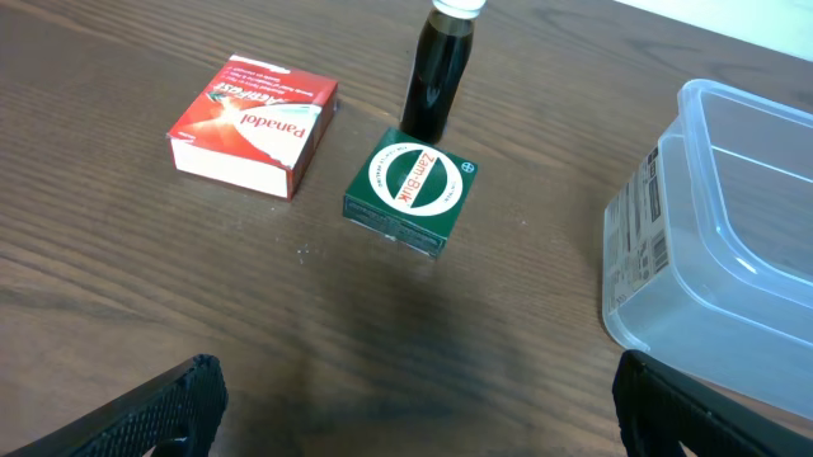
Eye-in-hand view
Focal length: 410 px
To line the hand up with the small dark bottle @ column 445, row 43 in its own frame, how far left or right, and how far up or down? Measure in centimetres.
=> right: 2.1 centimeters, up: 6.4 centimeters
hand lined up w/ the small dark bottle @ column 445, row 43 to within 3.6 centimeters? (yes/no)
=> no
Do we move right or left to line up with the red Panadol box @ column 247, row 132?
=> left
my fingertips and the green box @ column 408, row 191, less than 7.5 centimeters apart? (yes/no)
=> no
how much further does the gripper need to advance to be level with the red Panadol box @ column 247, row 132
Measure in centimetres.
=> about 16.3 centimeters
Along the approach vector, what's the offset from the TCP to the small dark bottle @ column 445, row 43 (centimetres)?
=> about 18.8 centimeters
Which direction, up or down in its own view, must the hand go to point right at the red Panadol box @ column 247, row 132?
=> up
